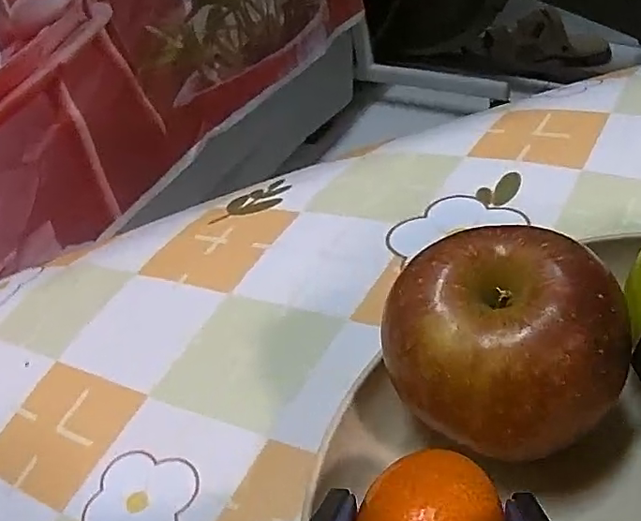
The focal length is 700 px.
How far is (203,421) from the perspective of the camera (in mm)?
238

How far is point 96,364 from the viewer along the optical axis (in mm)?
273

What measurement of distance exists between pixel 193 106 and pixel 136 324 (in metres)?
0.70

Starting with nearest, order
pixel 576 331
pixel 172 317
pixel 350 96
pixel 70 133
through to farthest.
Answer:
pixel 576 331 < pixel 172 317 < pixel 70 133 < pixel 350 96

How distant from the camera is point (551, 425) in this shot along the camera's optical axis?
162mm

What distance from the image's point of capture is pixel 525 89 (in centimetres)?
123.1

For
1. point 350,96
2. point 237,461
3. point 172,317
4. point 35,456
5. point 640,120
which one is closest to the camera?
point 237,461

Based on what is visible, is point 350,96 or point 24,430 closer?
point 24,430

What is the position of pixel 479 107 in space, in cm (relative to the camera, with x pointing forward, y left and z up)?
(124.2, -28.2, 28.4)

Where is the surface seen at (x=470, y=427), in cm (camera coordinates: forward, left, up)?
(16.7, -3.7, -4.1)

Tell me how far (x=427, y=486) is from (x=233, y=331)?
0.459 ft

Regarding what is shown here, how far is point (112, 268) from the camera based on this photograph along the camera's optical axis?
320 mm

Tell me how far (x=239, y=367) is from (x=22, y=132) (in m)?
0.59

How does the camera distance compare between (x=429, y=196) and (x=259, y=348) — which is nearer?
(x=259, y=348)

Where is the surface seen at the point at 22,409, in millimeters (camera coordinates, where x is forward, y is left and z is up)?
(265, 123, -57)

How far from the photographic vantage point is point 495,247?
0.578 feet

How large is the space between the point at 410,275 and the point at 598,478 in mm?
79

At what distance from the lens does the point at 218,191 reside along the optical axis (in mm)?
1030

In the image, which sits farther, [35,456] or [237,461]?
[35,456]

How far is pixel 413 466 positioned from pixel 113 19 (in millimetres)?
774

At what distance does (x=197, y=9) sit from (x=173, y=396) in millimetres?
762

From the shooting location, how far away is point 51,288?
32.4cm

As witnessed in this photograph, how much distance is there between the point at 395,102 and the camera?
132.2 centimetres
